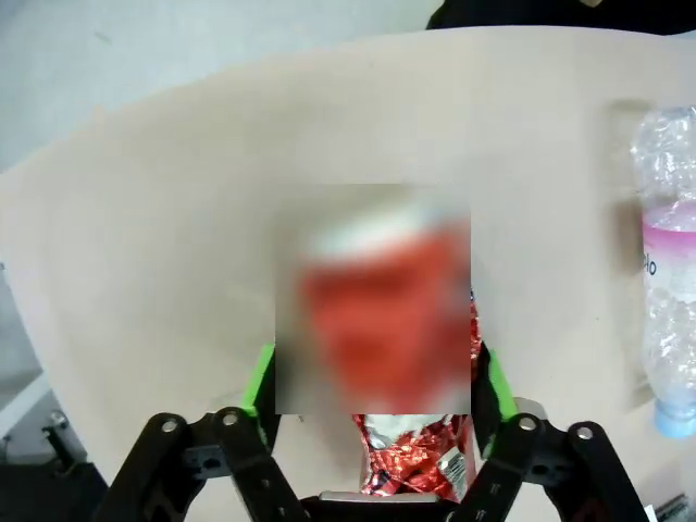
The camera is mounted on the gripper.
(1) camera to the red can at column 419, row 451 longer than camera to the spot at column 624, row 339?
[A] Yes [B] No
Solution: B
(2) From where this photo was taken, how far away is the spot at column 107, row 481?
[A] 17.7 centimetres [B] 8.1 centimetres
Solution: A
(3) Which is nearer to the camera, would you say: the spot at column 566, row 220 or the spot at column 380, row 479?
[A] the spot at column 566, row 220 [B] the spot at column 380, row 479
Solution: B
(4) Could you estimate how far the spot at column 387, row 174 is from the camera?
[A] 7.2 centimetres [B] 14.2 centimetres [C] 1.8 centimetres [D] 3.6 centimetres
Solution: B
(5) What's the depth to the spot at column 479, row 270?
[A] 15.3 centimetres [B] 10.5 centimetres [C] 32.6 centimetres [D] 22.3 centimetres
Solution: A
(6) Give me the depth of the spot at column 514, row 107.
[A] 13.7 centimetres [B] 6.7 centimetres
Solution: A
